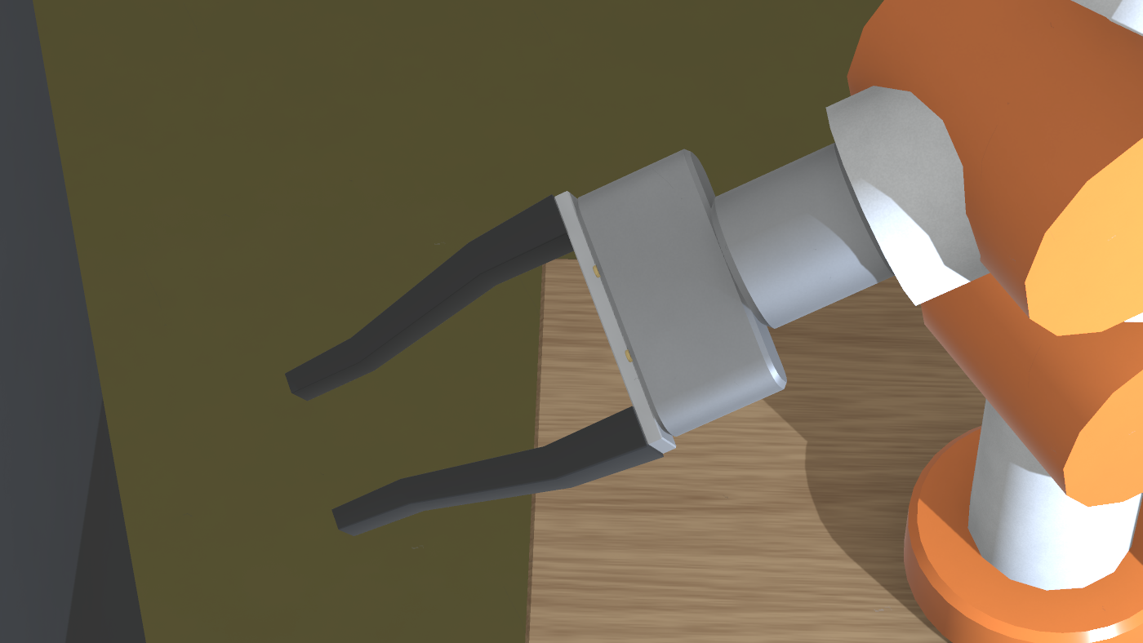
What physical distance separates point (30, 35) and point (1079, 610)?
568 mm

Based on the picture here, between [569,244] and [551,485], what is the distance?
0.293 ft

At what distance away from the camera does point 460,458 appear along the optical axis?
2482 millimetres

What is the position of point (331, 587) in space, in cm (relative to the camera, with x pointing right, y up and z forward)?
(-17.5, -19.4, 240.7)

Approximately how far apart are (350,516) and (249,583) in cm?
122.8

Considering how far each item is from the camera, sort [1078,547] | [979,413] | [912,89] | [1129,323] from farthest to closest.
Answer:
1. [979,413]
2. [1078,547]
3. [1129,323]
4. [912,89]

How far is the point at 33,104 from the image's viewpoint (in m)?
1.60

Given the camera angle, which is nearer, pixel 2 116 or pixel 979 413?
pixel 2 116

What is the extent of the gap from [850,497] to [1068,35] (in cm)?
53.0

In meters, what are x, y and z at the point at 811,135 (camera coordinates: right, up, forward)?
(0.196, 0.151, 2.692)

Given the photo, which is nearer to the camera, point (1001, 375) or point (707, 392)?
point (707, 392)

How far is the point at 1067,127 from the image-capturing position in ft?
3.60

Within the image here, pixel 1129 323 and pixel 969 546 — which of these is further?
pixel 969 546

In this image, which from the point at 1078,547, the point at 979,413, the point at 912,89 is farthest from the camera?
the point at 979,413

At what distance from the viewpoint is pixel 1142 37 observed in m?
1.12

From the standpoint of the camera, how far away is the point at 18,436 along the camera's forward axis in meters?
1.58

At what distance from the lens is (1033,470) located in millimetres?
1471

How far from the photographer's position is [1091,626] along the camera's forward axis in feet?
4.99

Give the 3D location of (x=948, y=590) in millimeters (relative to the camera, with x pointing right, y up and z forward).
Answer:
(175, -125, 1535)

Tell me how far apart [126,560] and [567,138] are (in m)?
0.85

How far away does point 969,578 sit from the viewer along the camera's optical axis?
1.54m

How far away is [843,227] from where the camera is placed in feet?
3.77

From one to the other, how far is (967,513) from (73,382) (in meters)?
0.48
